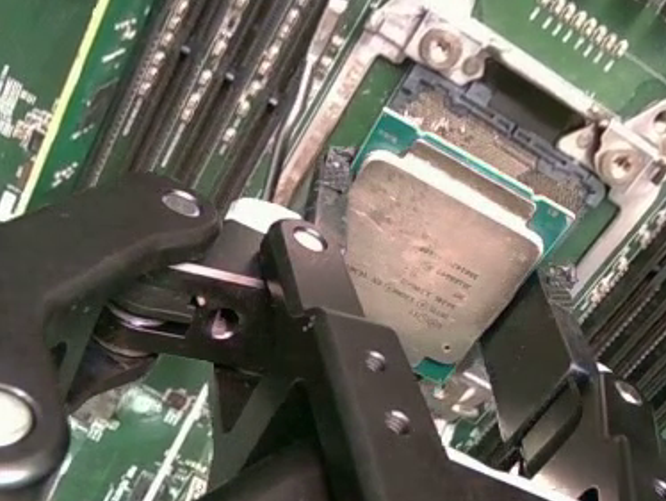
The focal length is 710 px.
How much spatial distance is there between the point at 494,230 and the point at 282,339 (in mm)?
59

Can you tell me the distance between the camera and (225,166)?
0.160 metres

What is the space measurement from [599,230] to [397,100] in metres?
0.056

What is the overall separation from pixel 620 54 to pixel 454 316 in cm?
6.4

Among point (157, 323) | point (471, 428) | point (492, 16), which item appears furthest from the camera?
point (471, 428)

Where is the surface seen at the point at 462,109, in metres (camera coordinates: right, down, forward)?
(0.027, -0.030, 0.149)

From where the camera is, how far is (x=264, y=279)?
4.42 inches

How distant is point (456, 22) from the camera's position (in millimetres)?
143

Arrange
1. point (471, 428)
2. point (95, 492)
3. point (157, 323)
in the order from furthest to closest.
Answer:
1. point (95, 492)
2. point (471, 428)
3. point (157, 323)

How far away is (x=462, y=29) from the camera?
0.468 ft

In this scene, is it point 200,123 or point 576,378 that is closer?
point 576,378

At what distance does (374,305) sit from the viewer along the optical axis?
5.97 inches

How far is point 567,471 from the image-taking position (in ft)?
0.343

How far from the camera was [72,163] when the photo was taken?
0.490 feet

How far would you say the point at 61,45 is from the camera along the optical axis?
155 millimetres

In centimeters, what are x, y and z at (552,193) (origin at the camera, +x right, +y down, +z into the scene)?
(4.9, -1.3, 15.5)

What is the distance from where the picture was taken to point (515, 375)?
0.134 meters

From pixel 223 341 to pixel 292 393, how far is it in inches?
0.88

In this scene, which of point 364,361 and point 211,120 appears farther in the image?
point 211,120

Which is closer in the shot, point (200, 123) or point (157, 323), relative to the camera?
point (157, 323)

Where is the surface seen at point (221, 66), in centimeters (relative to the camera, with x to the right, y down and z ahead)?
(-2.3, -3.8, 15.1)

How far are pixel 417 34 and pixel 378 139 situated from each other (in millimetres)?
22
